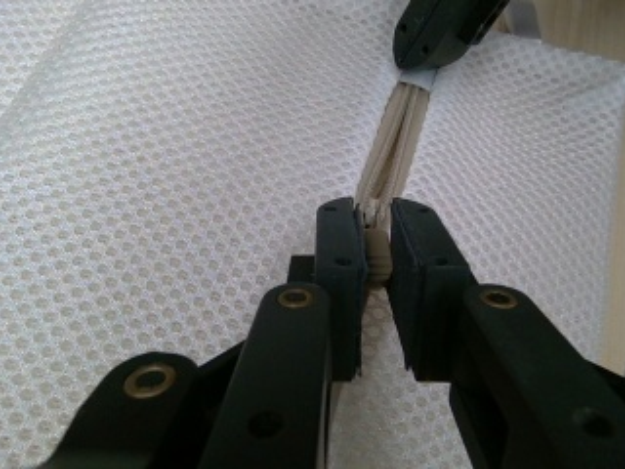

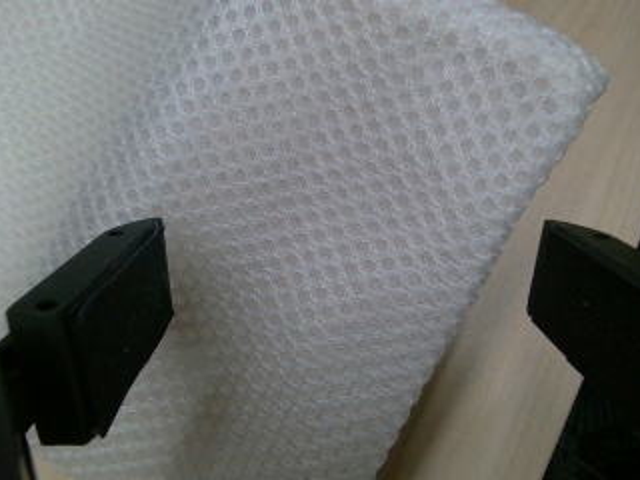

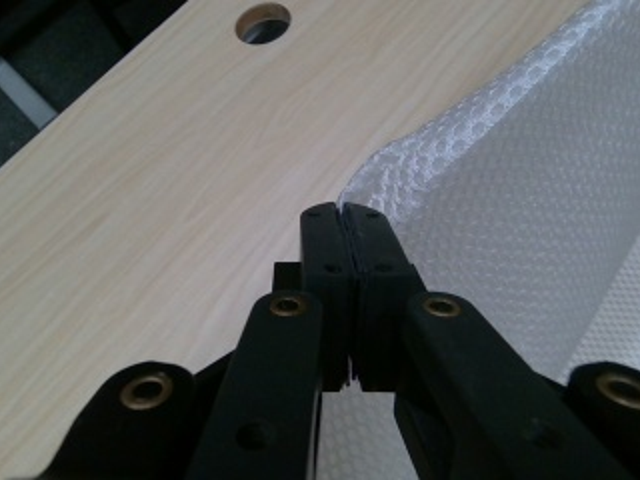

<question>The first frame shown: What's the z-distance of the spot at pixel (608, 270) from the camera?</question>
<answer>Estimated at 133 millimetres.</answer>
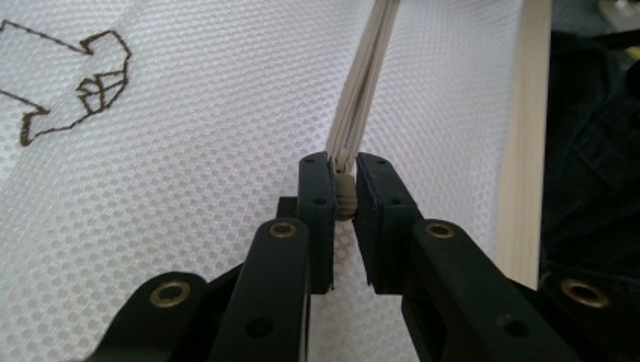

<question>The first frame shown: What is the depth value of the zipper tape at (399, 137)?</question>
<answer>141 millimetres, roughly.</answer>
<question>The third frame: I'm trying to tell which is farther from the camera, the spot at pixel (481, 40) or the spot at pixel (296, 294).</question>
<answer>Farther: the spot at pixel (481, 40)</answer>
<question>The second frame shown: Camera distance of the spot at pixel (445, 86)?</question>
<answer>99 millimetres or so.</answer>
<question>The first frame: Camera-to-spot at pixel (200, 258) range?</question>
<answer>Roughly 124 millimetres from the viewpoint.</answer>
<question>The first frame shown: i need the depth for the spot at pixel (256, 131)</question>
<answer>Depth: 138 millimetres.</answer>
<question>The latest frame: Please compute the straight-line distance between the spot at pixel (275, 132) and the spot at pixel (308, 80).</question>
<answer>Straight line: 33 millimetres.</answer>
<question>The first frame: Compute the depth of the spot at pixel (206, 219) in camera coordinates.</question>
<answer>128 millimetres from the camera.</answer>
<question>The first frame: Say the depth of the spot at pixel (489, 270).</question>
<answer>The camera is 128 millimetres from the spot at pixel (489, 270).</answer>
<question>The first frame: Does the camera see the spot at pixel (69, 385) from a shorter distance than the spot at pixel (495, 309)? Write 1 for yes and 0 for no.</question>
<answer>0</answer>
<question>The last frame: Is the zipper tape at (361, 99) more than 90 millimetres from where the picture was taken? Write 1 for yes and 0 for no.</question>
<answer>1</answer>
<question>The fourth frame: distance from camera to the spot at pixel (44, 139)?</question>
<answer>Around 129 millimetres.</answer>
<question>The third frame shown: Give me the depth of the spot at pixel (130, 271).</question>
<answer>292 millimetres or so.</answer>
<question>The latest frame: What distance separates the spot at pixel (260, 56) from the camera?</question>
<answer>Maybe 158 millimetres.</answer>
